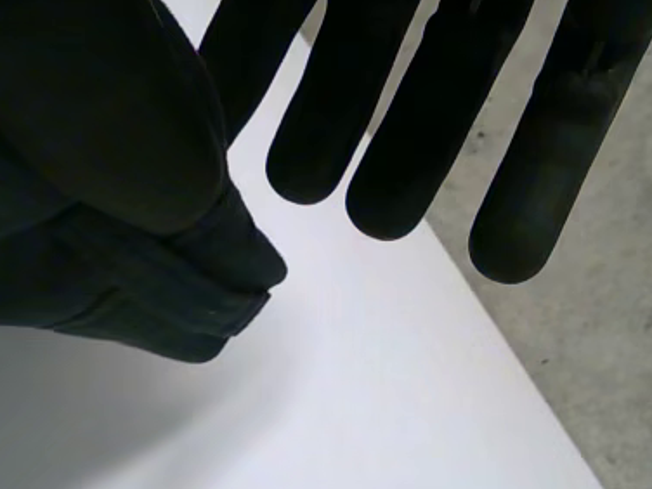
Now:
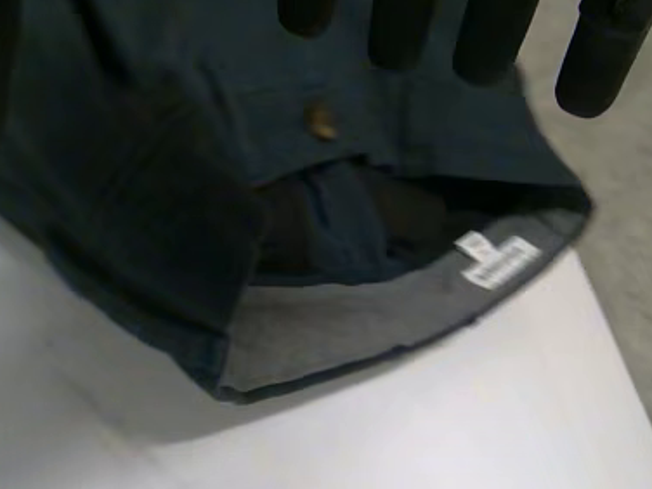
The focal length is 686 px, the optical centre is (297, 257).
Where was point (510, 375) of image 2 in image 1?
[330, 265]
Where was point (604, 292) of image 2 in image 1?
hidden
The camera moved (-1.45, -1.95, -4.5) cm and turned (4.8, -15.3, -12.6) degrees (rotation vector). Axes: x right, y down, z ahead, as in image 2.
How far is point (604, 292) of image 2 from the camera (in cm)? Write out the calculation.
Same point in image 1: hidden, so can't triangulate
Estimated depth ≈ 59.3 cm
